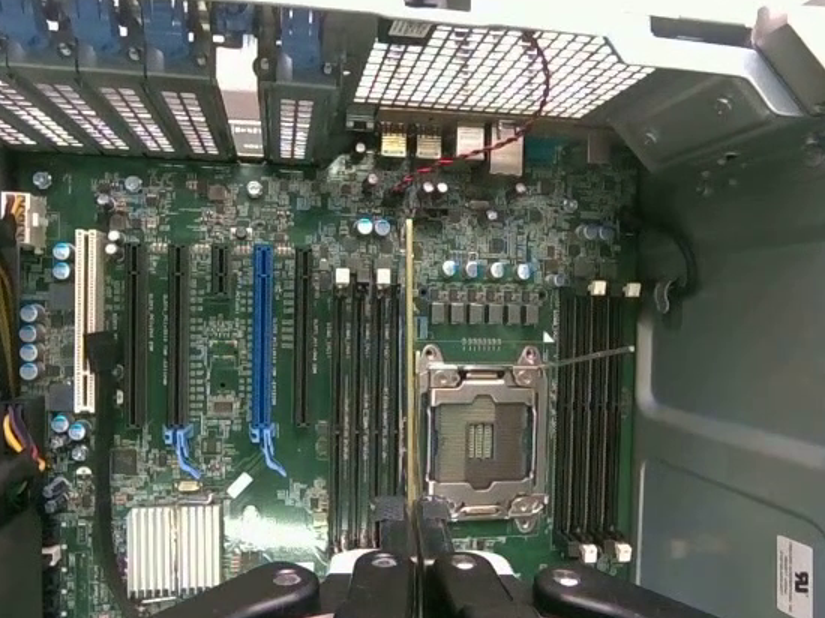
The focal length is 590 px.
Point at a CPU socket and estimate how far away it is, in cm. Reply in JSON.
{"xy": [482, 410], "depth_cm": 31.7}
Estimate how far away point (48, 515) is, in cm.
28.3
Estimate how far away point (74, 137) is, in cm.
25.8
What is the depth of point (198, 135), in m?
0.253
